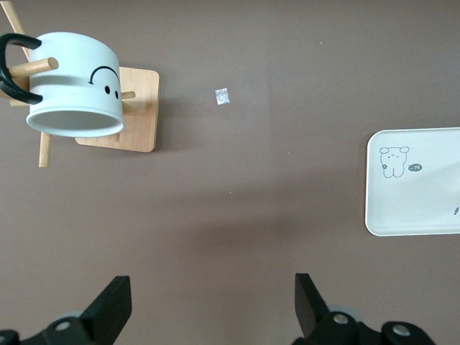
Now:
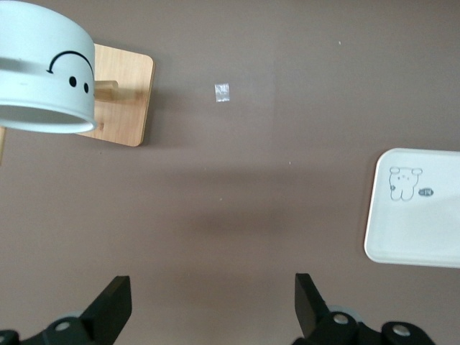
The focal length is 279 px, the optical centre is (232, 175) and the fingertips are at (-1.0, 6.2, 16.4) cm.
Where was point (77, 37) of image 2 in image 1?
[108, 55]
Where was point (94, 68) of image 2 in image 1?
[120, 80]
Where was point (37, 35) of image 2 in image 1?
[80, 56]
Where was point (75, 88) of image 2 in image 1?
[109, 95]
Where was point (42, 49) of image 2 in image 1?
[84, 66]
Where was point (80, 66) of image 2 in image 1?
[111, 78]
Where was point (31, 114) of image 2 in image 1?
[75, 120]
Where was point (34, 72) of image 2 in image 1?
[80, 84]
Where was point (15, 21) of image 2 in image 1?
[62, 47]
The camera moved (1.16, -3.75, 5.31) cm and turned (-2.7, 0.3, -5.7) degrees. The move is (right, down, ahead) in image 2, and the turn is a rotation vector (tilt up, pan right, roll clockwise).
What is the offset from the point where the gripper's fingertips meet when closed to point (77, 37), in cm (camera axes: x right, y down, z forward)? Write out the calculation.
Match in image 1: (108, 55)
Lens distortion: small
Corrected for the turn = (108, 55) rotated by (2.7, -0.3, 5.7) degrees = (117, 27)
Disparity in x = 117 - 77 = 40 px
Pixels from centre = 117 - 232 = -115 px
Depth = (focal length * move right - pixels from centre * move ahead) / disparity = (279 * 1.16 - (-115) * 5.31) / 40 = (323.64 - (-610.65)) / 40 = 934.29 / 40 = 23.4 cm
Right of the camera ~ -13.1 cm
Down from the camera ~ -11.7 cm
From the fingertips = (right, down, depth) - fingertips = (-13.1, -11.7, 23.4) - (-1.0, 6.2, 16.4) = (-12.1, -17.9, 7.0) cm
Between the fingers? no
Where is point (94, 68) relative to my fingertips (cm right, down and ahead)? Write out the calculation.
Match in image 1: (120, 80)
Lens distortion: small
Corrected for the turn = (120, 80) rotated by (2.7, -0.3, 5.7) degrees = (127, 54)
Disparity in x = 127 - 94 = 33 px
Pixels from centre = 127 - 232 = -105 px
Depth = (focal length * move right - pixels from centre * move ahead) / disparity = (279 * 1.16 - (-105) * 5.31) / 33 = (323.64 - (-557.55)) / 33 = 881.19 / 33 = 26.7 cm
Right of the camera ~ -13.3 cm
Down from the camera ~ -10.4 cm
From the fingertips = (right, down, depth) - fingertips = (-13.3, -10.4, 26.7) - (-1.0, 6.2, 16.4) = (-12.3, -16.6, 10.3) cm
Between the fingers? no
